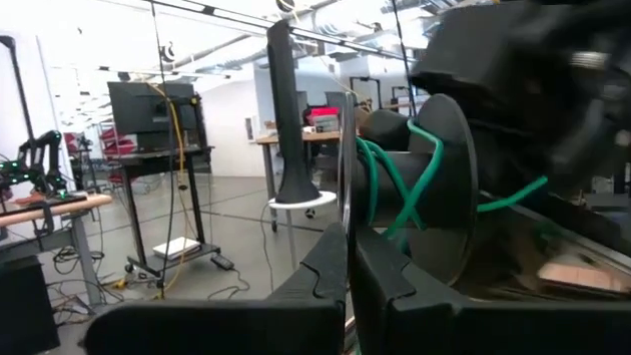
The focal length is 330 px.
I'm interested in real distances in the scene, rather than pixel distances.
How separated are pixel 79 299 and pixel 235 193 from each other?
9.938 feet

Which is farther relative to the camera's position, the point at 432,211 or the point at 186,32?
the point at 186,32

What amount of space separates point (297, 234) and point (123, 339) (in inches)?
129.17

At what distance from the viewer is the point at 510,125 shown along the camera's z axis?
136 mm

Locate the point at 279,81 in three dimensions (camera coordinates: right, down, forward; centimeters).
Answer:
(-19.2, -51.9, 176.6)

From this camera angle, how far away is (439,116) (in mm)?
134

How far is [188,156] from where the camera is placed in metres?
2.443

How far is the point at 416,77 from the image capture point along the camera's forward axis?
0.143 meters

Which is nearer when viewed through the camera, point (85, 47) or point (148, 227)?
point (148, 227)

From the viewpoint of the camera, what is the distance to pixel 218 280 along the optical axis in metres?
2.394

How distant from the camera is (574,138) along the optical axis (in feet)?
0.442

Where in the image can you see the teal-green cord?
(408, 203)

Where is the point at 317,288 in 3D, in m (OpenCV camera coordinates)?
(0.000, 0.021, 0.062)

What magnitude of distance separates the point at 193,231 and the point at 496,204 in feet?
10.530

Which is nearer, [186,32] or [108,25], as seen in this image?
[108,25]

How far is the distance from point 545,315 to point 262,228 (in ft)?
11.753

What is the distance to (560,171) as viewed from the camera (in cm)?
13.6

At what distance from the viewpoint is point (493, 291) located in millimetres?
144

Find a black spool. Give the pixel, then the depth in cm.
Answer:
(451, 188), 12.5 cm
